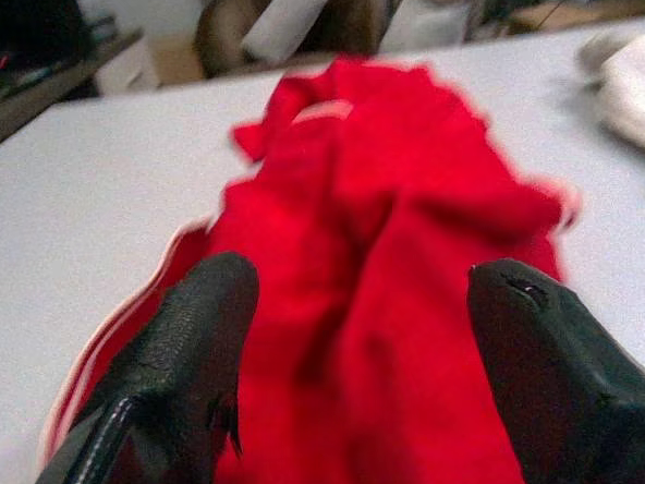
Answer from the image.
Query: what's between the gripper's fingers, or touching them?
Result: the black fingers are at a crumpled piece of red fabric with light trim.
Query: Find the depth of the spot at <411, 418>. Roughly is fine.
Result: 0.13 m
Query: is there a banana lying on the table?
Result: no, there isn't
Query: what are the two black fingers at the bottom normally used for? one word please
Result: gripping
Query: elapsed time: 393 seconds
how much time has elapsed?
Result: 393 seconds
